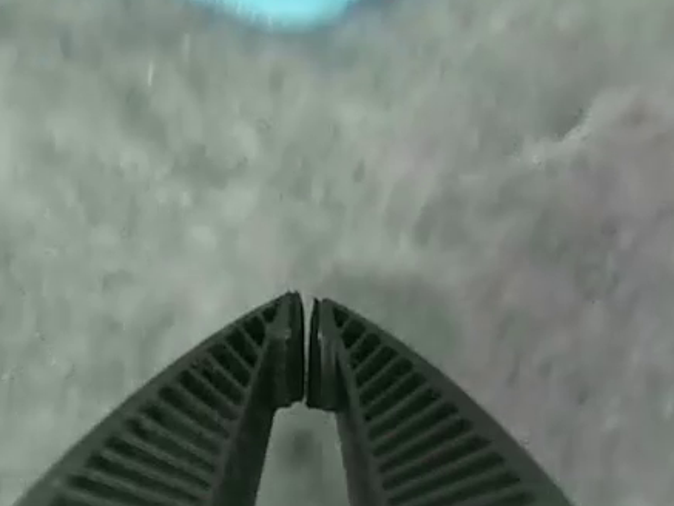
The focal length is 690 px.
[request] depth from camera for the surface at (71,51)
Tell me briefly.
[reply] The surface at (71,51) sits 0.143m from the camera.
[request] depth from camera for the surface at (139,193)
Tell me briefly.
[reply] The surface at (139,193) sits 0.142m from the camera.
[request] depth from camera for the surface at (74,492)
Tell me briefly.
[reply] The surface at (74,492) sits 0.085m from the camera.
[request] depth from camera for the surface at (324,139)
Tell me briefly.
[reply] The surface at (324,139) sits 0.148m from the camera.
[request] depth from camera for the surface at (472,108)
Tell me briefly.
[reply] The surface at (472,108) sits 0.154m from the camera.
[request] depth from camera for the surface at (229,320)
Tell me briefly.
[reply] The surface at (229,320) sits 0.142m from the camera.
